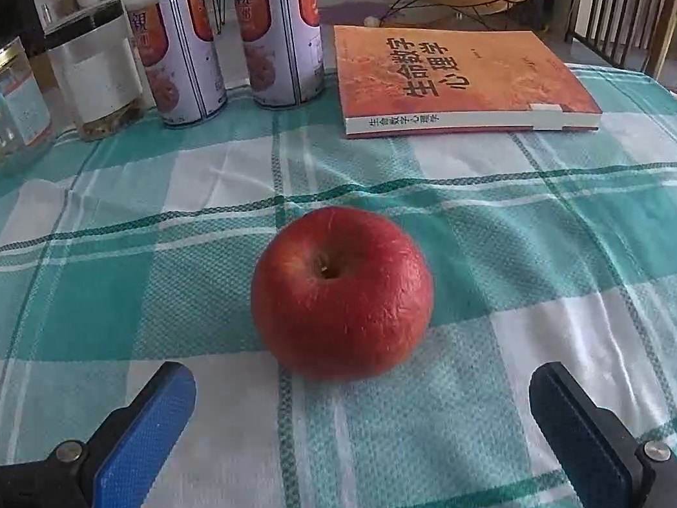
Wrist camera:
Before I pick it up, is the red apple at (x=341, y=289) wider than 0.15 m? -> No.
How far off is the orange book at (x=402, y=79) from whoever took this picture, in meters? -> The orange book at (x=402, y=79) sits about 0.276 m away.
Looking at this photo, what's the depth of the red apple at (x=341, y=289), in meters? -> The camera is 0.125 m from the red apple at (x=341, y=289).
